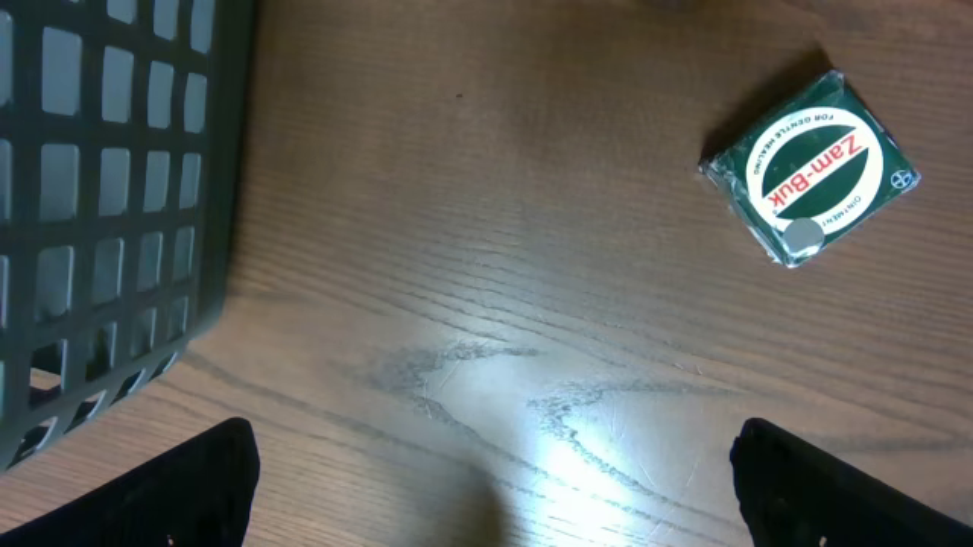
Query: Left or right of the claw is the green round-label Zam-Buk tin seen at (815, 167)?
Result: In the photo, the green round-label Zam-Buk tin seen at (815, 167) is found to the right of the gripper.
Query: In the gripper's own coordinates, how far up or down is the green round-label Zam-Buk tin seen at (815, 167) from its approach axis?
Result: The tool-frame vertical offset from the gripper line to the green round-label Zam-Buk tin seen at (815, 167) comes out to 0.020 metres up.
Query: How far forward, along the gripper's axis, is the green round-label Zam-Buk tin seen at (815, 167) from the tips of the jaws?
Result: Ignoring sideways offset, the green round-label Zam-Buk tin seen at (815, 167) is ahead of the fingertips along the gripper's pointing direction by 0.143 metres.
